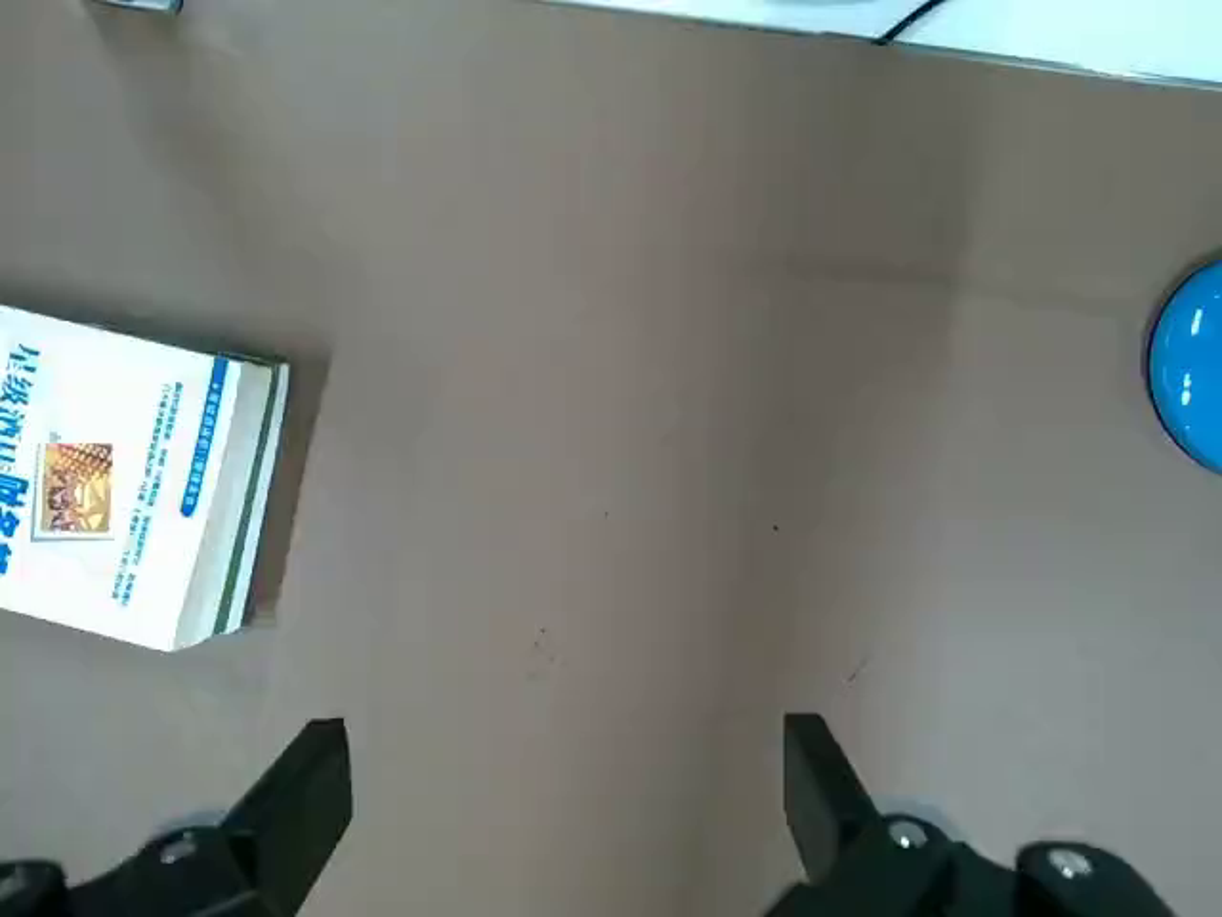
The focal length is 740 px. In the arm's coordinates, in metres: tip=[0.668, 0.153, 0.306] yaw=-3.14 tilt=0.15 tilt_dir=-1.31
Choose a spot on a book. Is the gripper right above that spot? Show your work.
Book: pixel (138, 444)
Spot straight below the gripper: (620, 565)
Gap right in the image ≈ -0.270 m
Gap up in the image ≈ 0.074 m
Image right, in the arm's axes = (cos(yaw), sin(yaw)) = (cos(-3.14), sin(-3.14)) = (-1.000, -0.002)
Image up, in the arm's axes = (-sin(yaw), cos(yaw)) = (0.002, -1.000)
Move = gap right · image right + gap up · image up = -0.270 · (-1.000, -0.002) + 0.074 · (0.002, -1.000) = (0.270, -0.073) m
New position = tip + move = (0.668, 0.153) + (0.270, -0.073) = (0.938, 0.080) m
Length of the move = √(0.270² + (-0.073)²) = 0.280 m
Lined up (within 0.02 m)? 0.280 ≥ 0.02, so no
